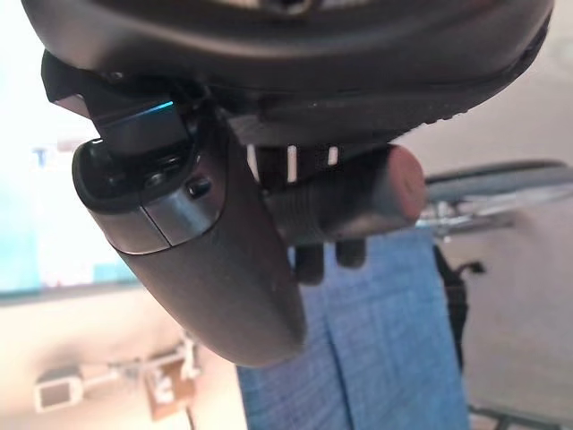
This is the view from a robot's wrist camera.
Q1. Check whether the distance from the camera to the spot at pixel (402, 131) is below 3 cm.
A1. no

Q2. In this picture, how far from the camera is the spot at pixel (230, 24) in centimetres? A rough figure will do. Digits only.
A2. 4

Q3. Quick one: depth of the spot at pixel (174, 242) in centimetres? A rough figure will do. Digits only.
A3. 6

